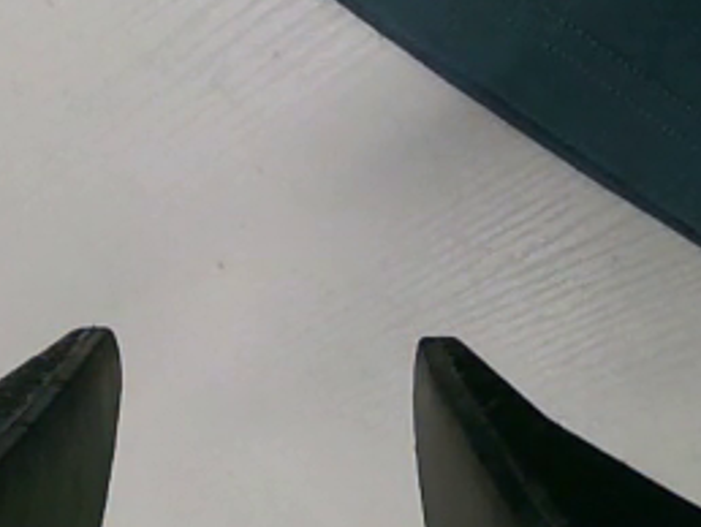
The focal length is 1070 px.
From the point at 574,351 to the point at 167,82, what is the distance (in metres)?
0.12

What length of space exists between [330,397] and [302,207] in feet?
0.17

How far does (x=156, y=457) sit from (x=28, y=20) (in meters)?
0.12

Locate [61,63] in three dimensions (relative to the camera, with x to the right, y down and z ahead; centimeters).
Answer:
(-7.3, -5.1, 26.4)

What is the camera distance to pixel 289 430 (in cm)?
28.8

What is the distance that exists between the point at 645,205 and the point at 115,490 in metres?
0.17

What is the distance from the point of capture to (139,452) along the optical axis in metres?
0.30

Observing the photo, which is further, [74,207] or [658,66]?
[74,207]

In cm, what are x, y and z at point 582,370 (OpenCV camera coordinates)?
(5.6, 2.6, 26.1)

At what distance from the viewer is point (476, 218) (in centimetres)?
25.4

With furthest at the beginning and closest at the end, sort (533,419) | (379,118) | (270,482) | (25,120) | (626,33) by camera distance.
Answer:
(270,482)
(25,120)
(379,118)
(626,33)
(533,419)

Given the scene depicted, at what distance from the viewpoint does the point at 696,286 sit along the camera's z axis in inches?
9.73

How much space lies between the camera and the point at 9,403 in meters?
0.11

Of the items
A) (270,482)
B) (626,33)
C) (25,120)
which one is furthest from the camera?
(270,482)

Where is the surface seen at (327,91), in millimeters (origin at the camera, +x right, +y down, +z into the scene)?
(-6, -41, 251)

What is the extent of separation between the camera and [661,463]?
0.27 metres

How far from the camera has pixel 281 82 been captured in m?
0.25

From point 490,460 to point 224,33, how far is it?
17.5 centimetres

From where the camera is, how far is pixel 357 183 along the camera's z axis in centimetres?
25.7

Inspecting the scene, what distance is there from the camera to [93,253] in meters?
0.28

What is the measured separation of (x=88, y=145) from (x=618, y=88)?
0.13 meters

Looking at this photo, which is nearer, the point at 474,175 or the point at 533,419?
the point at 533,419
